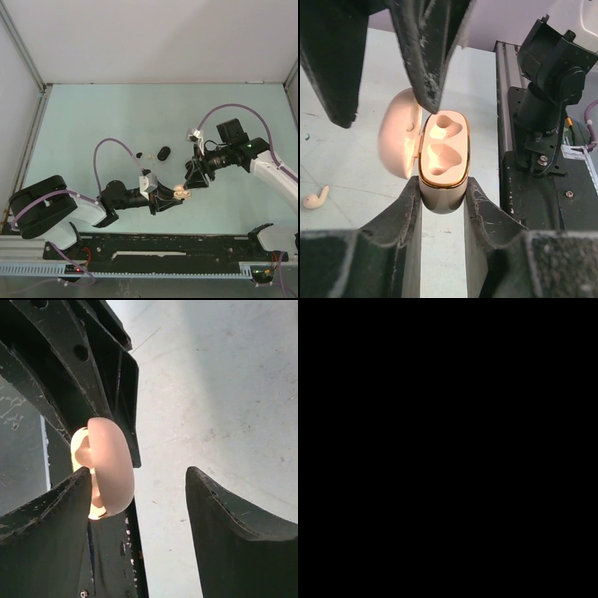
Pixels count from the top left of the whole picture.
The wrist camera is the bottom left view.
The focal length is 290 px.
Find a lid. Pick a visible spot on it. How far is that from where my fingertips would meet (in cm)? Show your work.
Where the fingertips would meet: pixel (137, 472), depth ≈ 14.9 cm
Lid: pixel (112, 464), depth ≈ 15.2 cm
Ahead = object depth - fingertip depth = 15.2 - 14.9 = 0.3 cm
Right of the fingertips ≈ -1.3 cm
Down from the fingertips ≈ -0.4 cm
Total distance = √(ahead² + right² + down²) = √(0.3² + (-1.3)² + (-0.4)²) = 1.4 cm
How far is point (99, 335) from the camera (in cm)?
17.7
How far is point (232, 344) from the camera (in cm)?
30.5
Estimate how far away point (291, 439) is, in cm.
26.6
